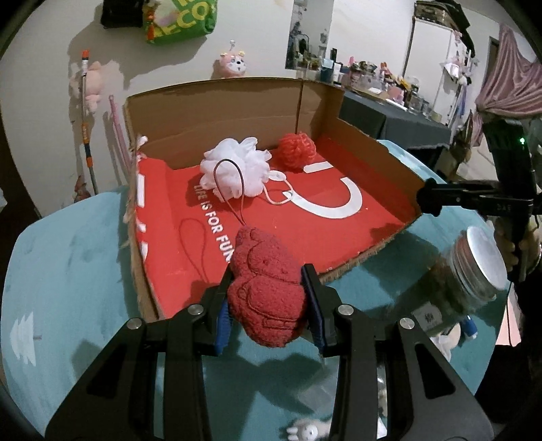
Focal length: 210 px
the red fuzzy sponge-like toy @ (266, 294) grasp width	1.4 inches.
the red fuzzy sponge-like toy @ (266, 294) compared to the cardboard box @ (183, 120), nearer	The red fuzzy sponge-like toy.
